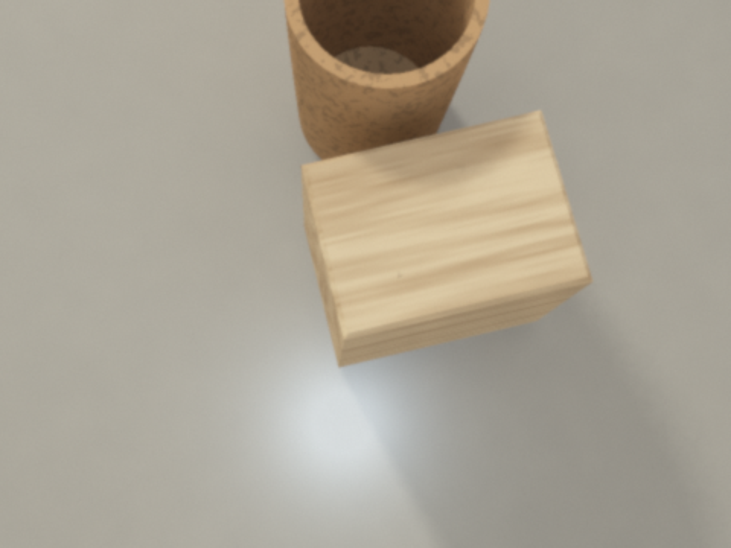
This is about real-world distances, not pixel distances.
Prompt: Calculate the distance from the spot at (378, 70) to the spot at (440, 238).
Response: 91 mm

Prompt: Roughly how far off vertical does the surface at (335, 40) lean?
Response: 2 degrees

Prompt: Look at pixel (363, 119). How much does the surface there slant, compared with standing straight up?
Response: 1 degree

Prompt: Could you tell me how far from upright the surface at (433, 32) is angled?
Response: 2 degrees

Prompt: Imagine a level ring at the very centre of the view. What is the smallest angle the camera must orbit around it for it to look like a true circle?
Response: 12 degrees

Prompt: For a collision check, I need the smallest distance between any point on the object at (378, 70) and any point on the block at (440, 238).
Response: 8 mm

